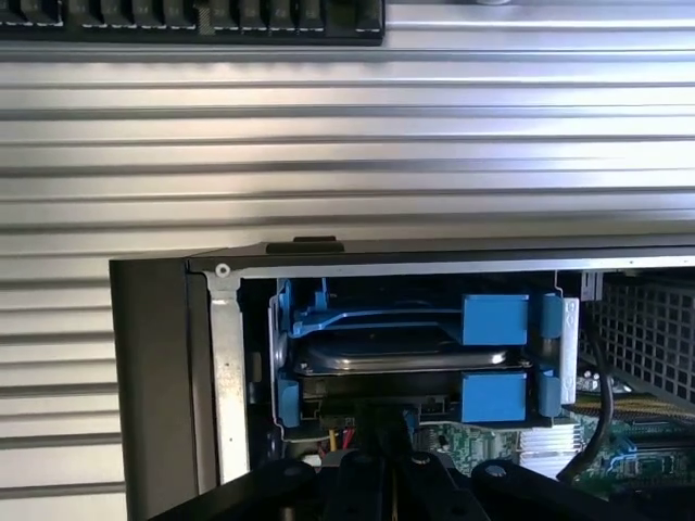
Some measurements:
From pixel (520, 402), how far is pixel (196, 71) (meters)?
0.299 meters
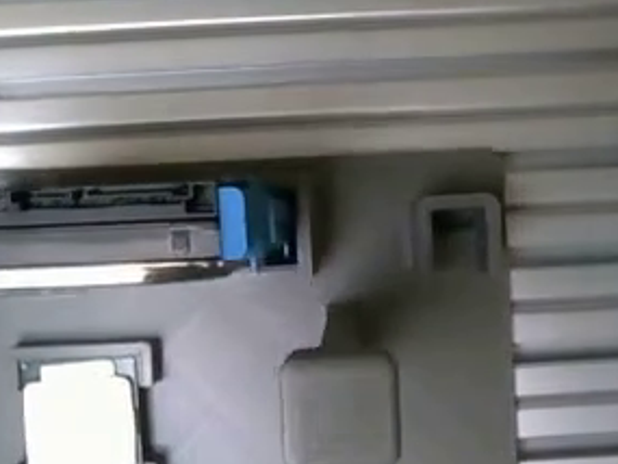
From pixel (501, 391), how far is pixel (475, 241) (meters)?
0.067 meters
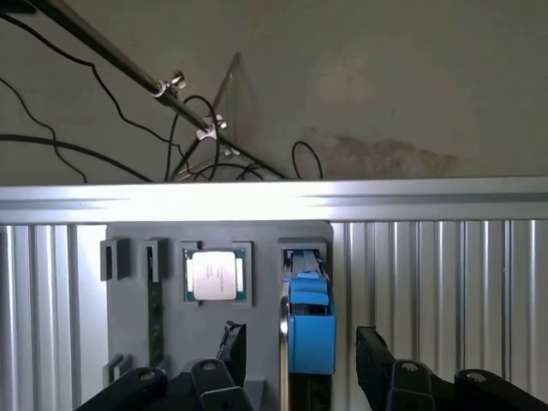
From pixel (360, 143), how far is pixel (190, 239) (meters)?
0.928 meters
